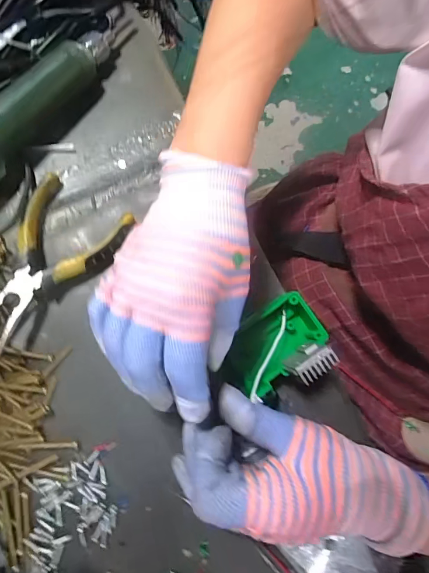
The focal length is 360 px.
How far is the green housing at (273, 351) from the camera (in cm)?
29.0
